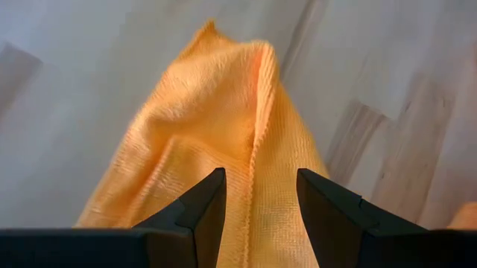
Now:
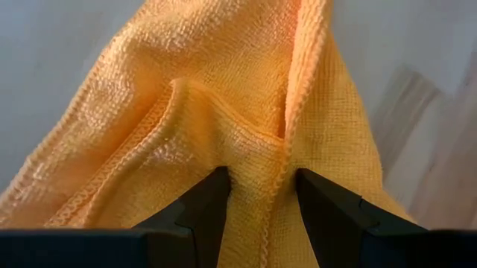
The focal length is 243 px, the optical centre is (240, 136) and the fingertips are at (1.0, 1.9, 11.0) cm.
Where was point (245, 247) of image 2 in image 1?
[231, 251]
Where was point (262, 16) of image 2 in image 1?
[234, 88]
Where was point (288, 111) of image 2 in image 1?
[254, 147]
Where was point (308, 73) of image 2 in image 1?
[265, 120]
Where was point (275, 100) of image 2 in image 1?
[248, 143]
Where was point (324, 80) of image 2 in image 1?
[281, 124]
